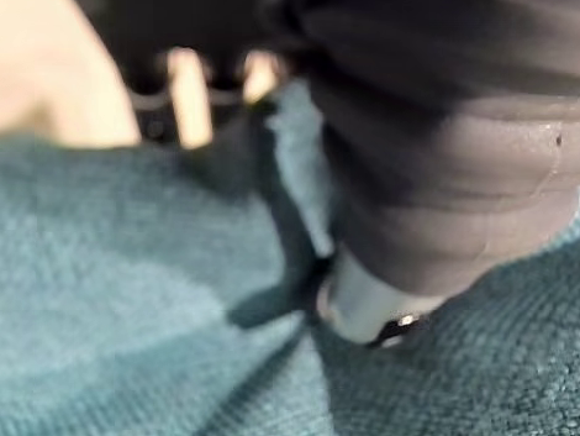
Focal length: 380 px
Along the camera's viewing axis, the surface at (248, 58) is four inches out.
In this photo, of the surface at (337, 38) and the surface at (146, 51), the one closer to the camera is the surface at (337, 38).
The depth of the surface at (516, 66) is two inches.
